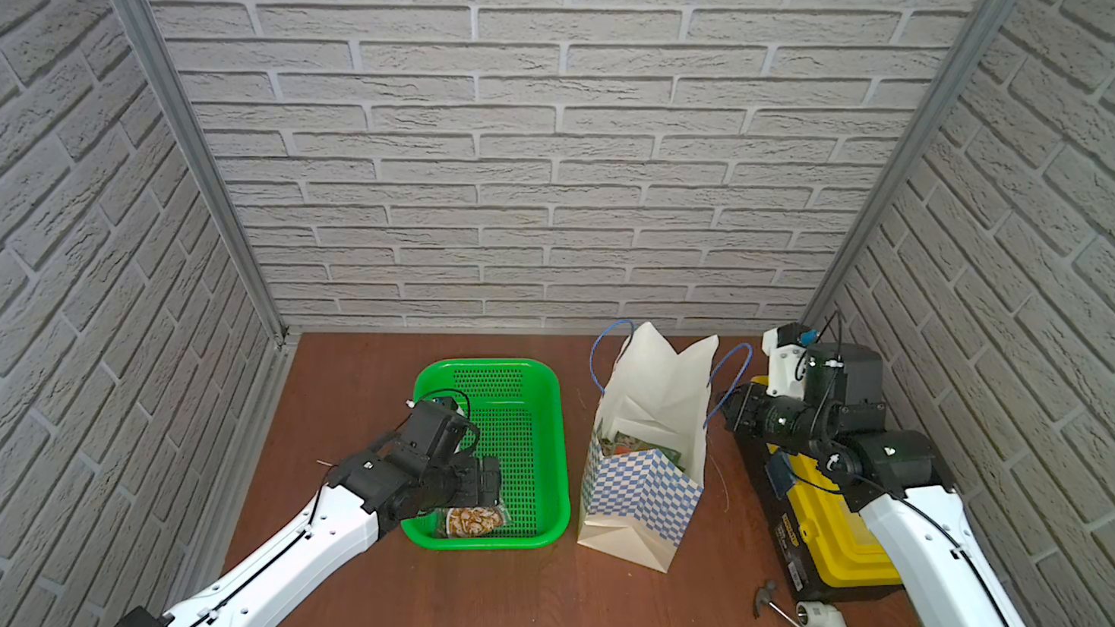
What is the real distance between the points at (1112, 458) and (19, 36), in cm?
129.2
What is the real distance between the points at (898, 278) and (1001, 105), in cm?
28.4
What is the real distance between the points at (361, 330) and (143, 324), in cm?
47.7
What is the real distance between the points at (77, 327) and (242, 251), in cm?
43.3
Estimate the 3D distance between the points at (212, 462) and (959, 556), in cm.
107.7
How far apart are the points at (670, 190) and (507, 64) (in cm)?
36.4
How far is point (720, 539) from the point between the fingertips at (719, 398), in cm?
30.7
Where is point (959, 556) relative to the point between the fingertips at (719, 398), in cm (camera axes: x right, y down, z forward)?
7.5, 12.1, -31.2
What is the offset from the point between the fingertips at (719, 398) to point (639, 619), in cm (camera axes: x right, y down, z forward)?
-8.6, 34.7, 10.2
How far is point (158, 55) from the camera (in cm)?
80.9
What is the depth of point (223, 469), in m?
1.054
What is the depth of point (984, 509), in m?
0.783
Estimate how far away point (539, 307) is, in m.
1.217
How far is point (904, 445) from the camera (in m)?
0.498
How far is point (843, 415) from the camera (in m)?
0.537
